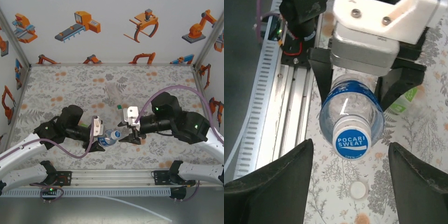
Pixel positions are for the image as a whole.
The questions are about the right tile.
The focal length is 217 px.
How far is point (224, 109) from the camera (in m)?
0.459
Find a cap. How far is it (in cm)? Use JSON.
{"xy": [352, 141], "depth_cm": 16.0}
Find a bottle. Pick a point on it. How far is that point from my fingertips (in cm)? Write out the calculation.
Where the fingertips would meet: at (350, 146), depth ≈ 14.9 cm
Bottle: at (351, 111), depth ≈ 18.9 cm
Forward = object depth − fingertip depth = 18.9 − 14.9 = 4.0 cm
Right of the fingertips ≈ 0.0 cm
Down from the fingertips ≈ -2.5 cm
Total distance = √(forward² + right² + down²) = √(4.0² + 0.0² + (-2.5)²) = 4.7 cm
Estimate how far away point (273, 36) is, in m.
0.526
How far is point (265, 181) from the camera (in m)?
0.078
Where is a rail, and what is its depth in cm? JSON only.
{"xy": [286, 114], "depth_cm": 47.7}
